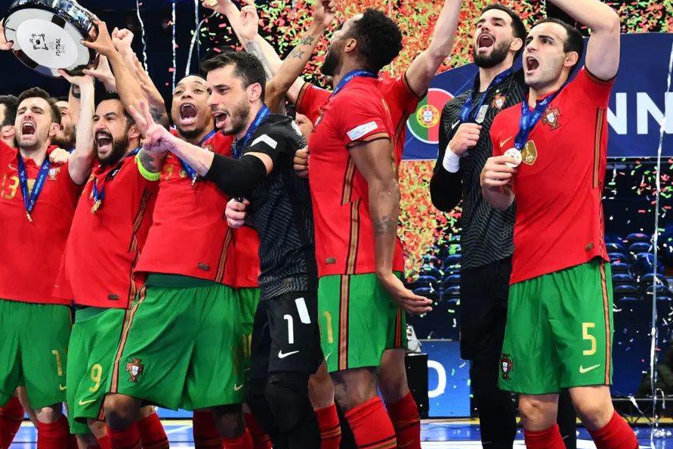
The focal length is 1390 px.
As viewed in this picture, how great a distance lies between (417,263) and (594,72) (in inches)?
671

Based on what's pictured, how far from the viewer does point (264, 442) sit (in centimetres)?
668

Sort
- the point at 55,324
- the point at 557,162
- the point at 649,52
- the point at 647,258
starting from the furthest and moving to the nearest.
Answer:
the point at 647,258, the point at 649,52, the point at 55,324, the point at 557,162

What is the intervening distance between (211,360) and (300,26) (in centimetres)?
1681

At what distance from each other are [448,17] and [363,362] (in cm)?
150

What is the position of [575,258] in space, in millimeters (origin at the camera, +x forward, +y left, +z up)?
(5426, -922, -128)

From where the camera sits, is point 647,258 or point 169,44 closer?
point 647,258

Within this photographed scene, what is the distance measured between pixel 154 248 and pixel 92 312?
20.4 inches

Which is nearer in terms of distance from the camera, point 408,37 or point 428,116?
point 428,116

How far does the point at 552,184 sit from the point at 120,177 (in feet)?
6.73

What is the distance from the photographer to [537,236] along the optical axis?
5518 millimetres

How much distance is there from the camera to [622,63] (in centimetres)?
1065

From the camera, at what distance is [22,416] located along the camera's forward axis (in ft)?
23.9

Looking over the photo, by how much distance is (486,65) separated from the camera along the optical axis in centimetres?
633

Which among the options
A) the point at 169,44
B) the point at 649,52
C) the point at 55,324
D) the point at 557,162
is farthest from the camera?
the point at 169,44

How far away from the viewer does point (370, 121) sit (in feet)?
18.3

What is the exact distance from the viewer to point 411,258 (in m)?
22.4

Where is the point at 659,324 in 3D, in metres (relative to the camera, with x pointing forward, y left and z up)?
(16.88, -3.87, -1.19)

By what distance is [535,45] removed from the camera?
5.63 meters

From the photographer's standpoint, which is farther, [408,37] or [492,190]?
[408,37]

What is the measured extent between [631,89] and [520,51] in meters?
4.59

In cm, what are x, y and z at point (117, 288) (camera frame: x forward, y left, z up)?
(627, 99, -29)

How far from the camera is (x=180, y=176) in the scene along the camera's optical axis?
20.2 feet
